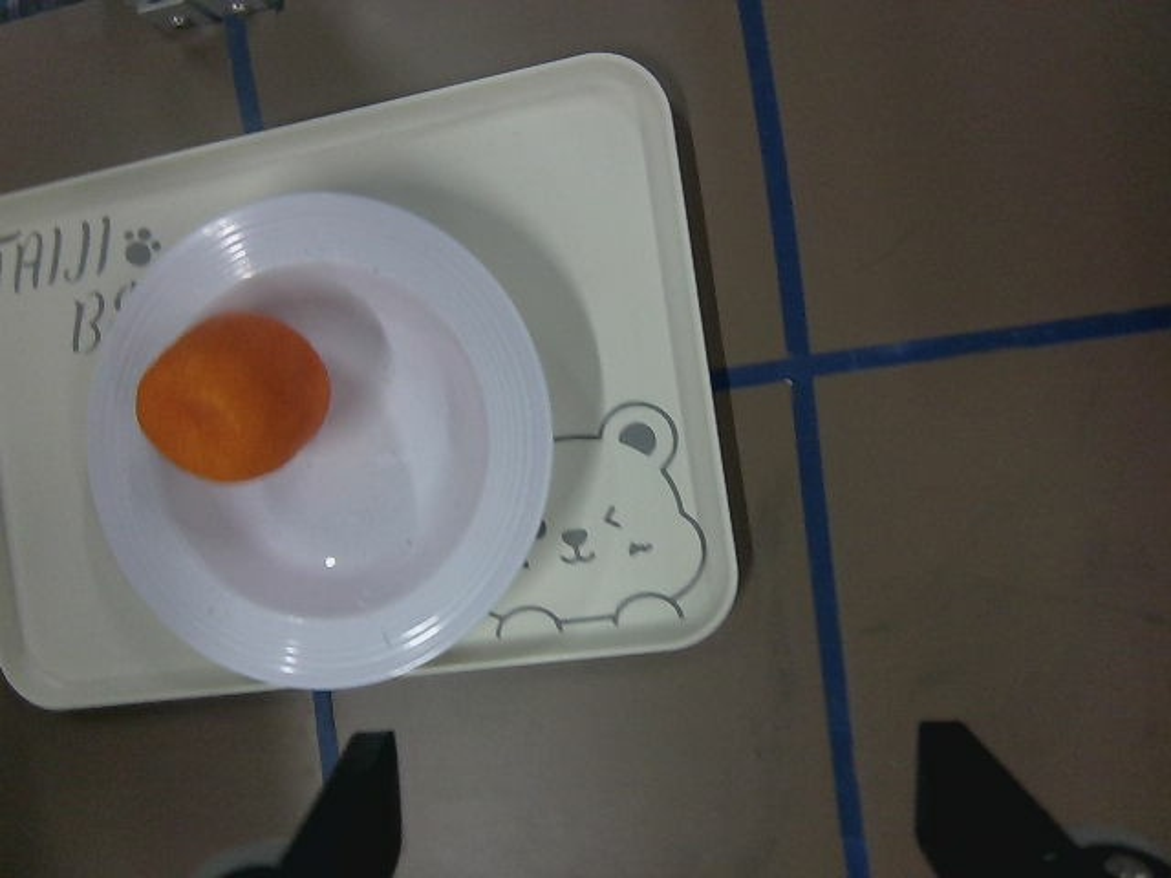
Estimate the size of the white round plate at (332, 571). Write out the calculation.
Real span: about 22.8 cm
Opposite edges: (320, 194), (320, 686)
Span in the image = 686 - 194 = 492 px
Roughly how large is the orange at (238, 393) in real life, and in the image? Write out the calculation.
Real span: about 7.7 cm
Opposite edges: (172, 460), (299, 333)
Span in the image = sqrt((299 - 172)^2 + (460 - 333)^2) = 180 px
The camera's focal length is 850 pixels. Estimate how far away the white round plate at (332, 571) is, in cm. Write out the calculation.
Distance from the camera = focal length * real span / span in the image = 850 * 22.8 / 492 = 39.4 cm
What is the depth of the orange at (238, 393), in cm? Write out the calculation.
Distance from the camera = focal length * real span / span in the image = 850 * 7.7 / 180 = 36.4 cm
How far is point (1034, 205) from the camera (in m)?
0.350
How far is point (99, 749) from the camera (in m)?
0.439
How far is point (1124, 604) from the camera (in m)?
0.350
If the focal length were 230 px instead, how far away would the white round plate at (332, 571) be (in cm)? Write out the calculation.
Distance from the camera = focal length * real span / span in the image = 230 * 22.8 / 492 = 10.7 cm
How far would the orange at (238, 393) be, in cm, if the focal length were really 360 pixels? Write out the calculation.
Distance from the camera = focal length * real span / span in the image = 360 * 7.7 / 180 = 15.4 cm
